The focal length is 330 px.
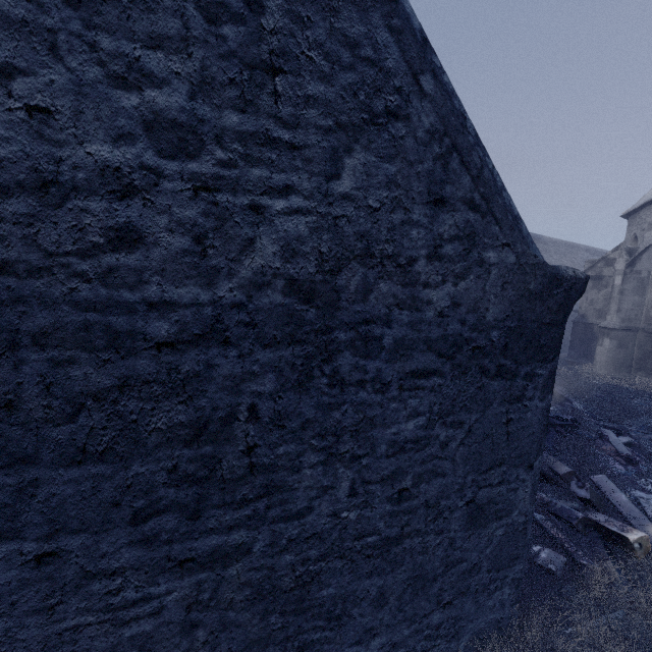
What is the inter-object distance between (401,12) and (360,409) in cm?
219

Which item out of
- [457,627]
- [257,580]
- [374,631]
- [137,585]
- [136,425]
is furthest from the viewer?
[457,627]

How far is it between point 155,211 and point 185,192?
0.52 feet

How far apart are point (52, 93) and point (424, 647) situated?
3.82m

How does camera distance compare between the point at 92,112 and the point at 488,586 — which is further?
the point at 488,586

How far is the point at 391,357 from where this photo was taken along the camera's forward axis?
6.51ft

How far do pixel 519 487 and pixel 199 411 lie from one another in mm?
2483

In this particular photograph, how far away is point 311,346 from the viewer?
1786 mm

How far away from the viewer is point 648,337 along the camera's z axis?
1301 cm

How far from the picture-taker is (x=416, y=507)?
222cm

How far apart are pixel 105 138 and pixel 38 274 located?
61 cm

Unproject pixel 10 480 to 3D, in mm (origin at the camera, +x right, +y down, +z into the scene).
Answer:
(-1333, 652, 1378)

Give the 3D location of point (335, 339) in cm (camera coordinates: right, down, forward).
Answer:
(5, 8, 183)

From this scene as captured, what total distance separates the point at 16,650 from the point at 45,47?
8.35 feet

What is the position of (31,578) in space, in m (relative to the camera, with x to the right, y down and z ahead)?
(-1.32, 1.12, 1.45)

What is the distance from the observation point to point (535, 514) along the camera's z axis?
4.10 m

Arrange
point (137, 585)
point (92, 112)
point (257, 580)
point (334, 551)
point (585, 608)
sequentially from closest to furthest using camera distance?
1. point (92, 112)
2. point (137, 585)
3. point (257, 580)
4. point (334, 551)
5. point (585, 608)

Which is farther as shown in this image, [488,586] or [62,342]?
[488,586]

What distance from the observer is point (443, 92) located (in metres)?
1.89

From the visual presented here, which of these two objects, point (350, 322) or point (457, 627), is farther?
point (457, 627)

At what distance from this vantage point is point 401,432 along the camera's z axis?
2.10 m

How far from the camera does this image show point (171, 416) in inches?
62.1

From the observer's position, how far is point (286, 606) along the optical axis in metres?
1.94
